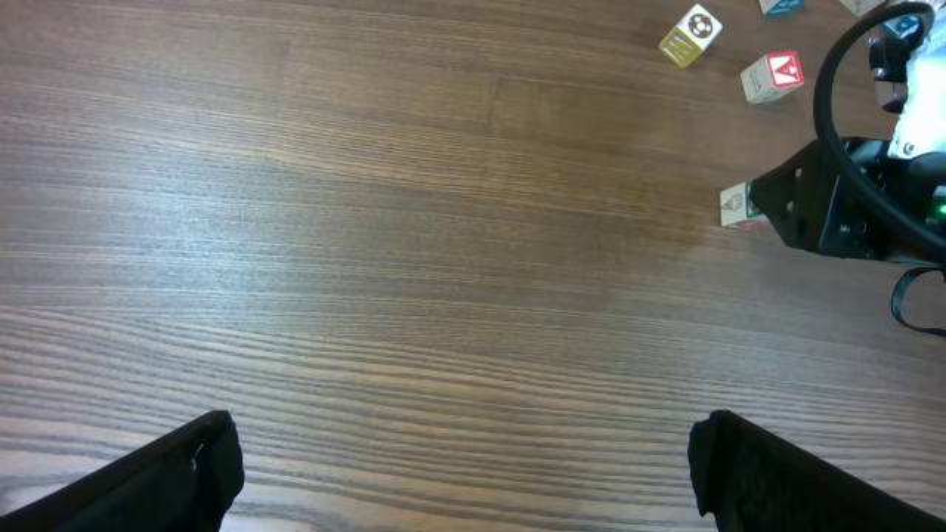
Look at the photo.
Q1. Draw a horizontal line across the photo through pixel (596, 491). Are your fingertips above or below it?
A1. above

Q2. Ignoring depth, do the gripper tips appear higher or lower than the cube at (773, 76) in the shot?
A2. lower

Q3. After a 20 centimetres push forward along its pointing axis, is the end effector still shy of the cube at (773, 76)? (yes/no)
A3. yes

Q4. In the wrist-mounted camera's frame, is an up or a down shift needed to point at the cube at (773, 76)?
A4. up

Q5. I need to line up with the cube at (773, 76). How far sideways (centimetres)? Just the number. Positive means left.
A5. -24.6

